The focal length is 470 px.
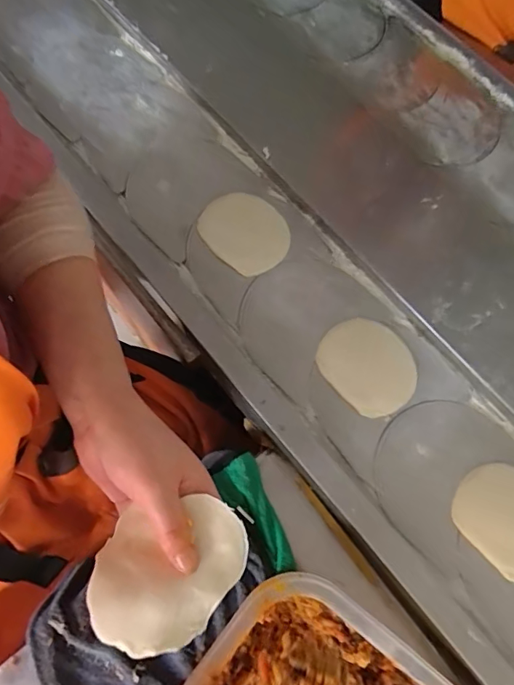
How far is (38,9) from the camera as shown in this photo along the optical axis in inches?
23.54

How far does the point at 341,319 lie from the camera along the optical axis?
0.482 metres

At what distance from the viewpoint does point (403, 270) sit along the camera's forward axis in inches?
19.30

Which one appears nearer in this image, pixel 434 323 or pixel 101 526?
pixel 434 323

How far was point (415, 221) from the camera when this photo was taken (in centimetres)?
51.1

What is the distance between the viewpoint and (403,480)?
444 millimetres

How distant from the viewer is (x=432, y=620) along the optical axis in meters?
0.399

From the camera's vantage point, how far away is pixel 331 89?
1.958ft

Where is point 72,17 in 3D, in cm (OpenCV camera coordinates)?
(-23.4, -41.2, 59.5)

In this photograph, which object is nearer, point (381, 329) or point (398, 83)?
point (381, 329)

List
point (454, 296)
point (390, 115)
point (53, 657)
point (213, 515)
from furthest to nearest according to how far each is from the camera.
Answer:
1. point (390, 115)
2. point (454, 296)
3. point (53, 657)
4. point (213, 515)

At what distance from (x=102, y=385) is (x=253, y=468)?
188 millimetres

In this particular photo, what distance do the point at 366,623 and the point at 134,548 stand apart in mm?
163

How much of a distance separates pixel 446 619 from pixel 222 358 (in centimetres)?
29.5

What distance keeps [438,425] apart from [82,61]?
59.0cm

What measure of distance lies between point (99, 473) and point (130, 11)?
55.7cm

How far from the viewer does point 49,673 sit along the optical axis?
0.405m

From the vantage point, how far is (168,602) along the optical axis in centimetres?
29.5

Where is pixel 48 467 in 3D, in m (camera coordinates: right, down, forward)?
(-0.193, 0.115, 0.440)

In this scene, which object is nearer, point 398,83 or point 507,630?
point 507,630

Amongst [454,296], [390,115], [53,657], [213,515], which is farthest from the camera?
[390,115]

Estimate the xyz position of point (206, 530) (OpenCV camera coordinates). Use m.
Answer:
(-0.033, 0.125, 0.318)

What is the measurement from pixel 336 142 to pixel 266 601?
487 mm
